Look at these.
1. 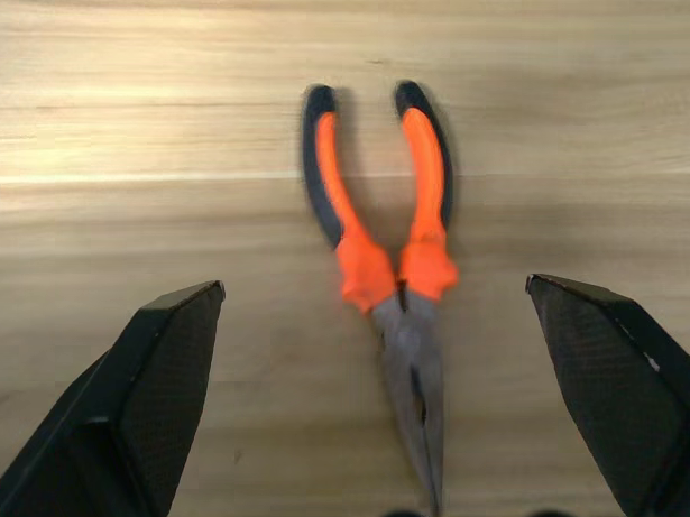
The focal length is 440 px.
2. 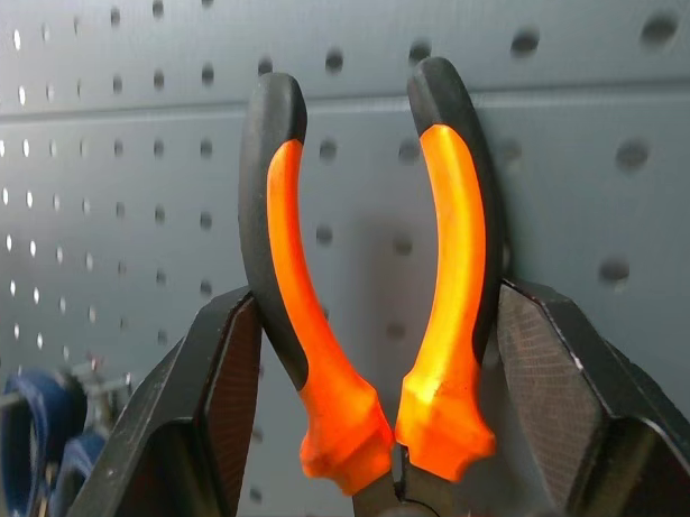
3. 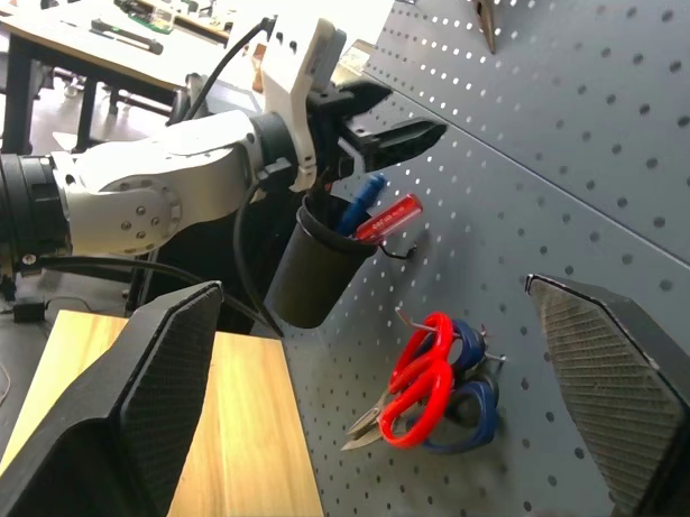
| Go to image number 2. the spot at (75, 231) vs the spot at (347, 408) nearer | the spot at (347, 408) |
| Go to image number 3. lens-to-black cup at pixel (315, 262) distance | 37.8 centimetres |
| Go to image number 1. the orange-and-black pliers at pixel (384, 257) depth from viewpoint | 15.7 centimetres |
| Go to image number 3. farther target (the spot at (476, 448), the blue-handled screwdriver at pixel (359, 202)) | the blue-handled screwdriver at pixel (359, 202) |
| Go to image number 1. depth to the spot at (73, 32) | 18.5 centimetres |
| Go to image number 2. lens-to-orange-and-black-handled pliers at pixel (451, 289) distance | 8.9 centimetres |
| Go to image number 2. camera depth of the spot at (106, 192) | 17.7 centimetres |
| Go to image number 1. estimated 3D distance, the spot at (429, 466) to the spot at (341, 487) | 3.0 centimetres |
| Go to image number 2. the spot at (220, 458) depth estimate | 6.5 centimetres |
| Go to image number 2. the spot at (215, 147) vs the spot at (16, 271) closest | the spot at (215, 147) |
